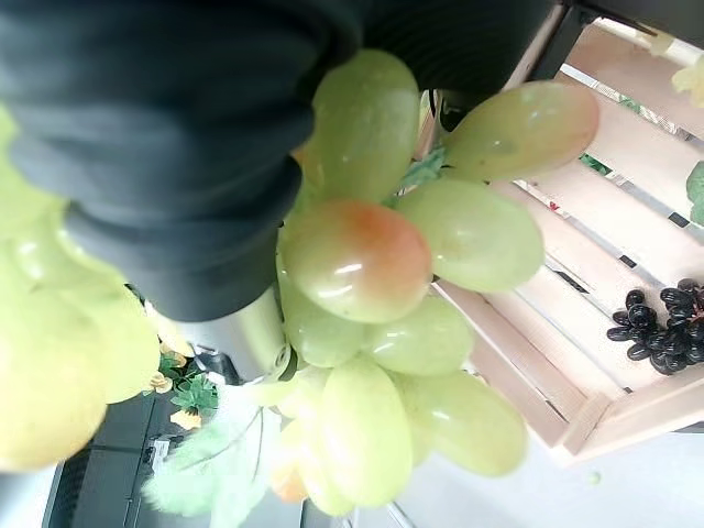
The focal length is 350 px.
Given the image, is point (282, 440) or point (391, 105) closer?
point (391, 105)

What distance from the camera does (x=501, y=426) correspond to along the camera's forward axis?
3.89 inches

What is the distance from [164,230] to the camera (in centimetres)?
5.4

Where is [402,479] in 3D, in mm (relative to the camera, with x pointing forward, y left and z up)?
(93, -18, -53)

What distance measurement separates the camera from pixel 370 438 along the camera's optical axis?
0.091 meters

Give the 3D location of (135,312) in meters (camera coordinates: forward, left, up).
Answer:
(0.099, 0.056, -0.009)

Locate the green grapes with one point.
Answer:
(362, 264)

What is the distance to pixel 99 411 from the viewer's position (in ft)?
0.315

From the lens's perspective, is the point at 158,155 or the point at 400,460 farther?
the point at 400,460

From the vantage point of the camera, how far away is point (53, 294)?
3.31 inches

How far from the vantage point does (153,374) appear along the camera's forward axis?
0.108m

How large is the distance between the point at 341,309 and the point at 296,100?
0.042 metres

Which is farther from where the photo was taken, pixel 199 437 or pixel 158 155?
pixel 199 437

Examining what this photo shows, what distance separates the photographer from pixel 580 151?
0.087 meters

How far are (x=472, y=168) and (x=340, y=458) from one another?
0.280 feet

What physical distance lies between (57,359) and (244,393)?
0.050m

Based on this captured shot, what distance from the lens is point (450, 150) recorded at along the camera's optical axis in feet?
0.314

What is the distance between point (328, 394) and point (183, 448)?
2.16 inches
